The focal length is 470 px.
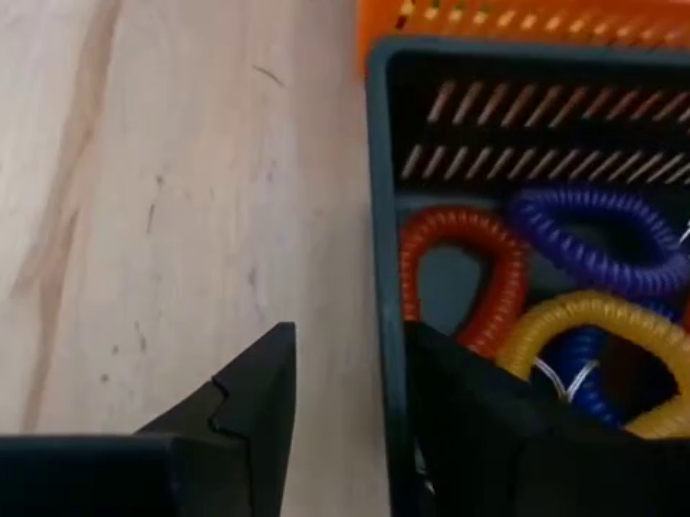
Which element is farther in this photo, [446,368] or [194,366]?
[194,366]

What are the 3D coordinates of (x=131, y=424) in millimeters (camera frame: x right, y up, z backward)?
(-58, -45, -121)

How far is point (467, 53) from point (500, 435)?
8.1 centimetres

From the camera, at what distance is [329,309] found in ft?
0.464

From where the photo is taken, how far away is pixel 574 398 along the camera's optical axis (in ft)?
0.434

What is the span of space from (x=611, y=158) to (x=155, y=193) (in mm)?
138

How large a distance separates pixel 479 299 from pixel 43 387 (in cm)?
12.9

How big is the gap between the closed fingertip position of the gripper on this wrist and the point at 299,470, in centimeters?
4.4

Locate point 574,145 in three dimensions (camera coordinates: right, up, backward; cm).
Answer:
(6.4, 3.2, -13.6)

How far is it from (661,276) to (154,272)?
0.146m

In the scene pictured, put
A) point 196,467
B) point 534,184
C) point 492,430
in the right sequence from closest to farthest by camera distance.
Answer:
point 196,467, point 492,430, point 534,184

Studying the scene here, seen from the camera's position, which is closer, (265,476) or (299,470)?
(265,476)

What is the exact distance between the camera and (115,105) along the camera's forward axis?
0.493 ft

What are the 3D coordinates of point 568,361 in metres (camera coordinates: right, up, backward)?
(0.062, -0.029, -0.135)

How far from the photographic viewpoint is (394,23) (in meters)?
0.129

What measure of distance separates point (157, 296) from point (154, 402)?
30 mm

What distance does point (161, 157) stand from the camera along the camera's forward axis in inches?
5.80

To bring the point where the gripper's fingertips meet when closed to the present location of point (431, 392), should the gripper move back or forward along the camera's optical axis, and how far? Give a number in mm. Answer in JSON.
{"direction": "back", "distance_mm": 23}

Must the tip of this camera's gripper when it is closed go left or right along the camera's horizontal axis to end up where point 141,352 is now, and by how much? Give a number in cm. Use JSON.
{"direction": "left", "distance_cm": 5.9}

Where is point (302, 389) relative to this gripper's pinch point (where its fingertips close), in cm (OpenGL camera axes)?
(-1.3, -1.8, -2.3)

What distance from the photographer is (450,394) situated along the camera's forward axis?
0.079 m

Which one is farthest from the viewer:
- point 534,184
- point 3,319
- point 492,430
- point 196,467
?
point 534,184

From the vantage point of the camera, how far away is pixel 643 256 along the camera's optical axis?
0.150m

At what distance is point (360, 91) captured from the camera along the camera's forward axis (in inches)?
6.63

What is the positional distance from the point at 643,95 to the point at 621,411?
0.086m

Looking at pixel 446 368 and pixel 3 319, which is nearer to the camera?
pixel 446 368

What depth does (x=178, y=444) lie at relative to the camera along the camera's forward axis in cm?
3.4
